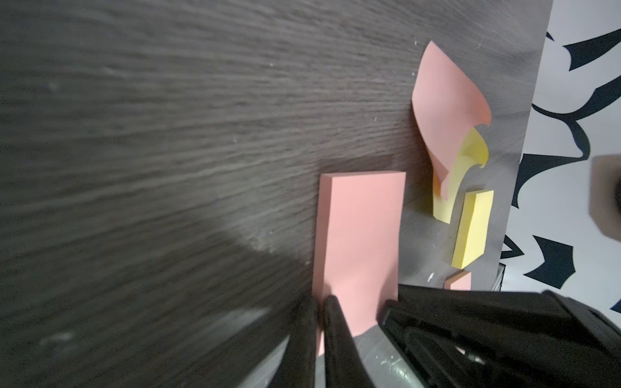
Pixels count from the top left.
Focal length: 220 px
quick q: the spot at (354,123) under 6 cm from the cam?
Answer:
No.
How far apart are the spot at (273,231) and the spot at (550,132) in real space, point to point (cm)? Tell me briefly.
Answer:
The real-world distance between the spot at (273,231) and the spot at (550,132) is approximately 61.3 cm.
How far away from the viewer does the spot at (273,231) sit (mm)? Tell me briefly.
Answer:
Looking through the camera, the spot at (273,231) is about 75 mm away.
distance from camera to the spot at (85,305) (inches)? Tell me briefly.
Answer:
The spot at (85,305) sits 1.8 in from the camera.
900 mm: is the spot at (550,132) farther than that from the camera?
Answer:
No.
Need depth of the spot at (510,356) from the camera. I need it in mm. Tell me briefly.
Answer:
The spot at (510,356) sits 80 mm from the camera.
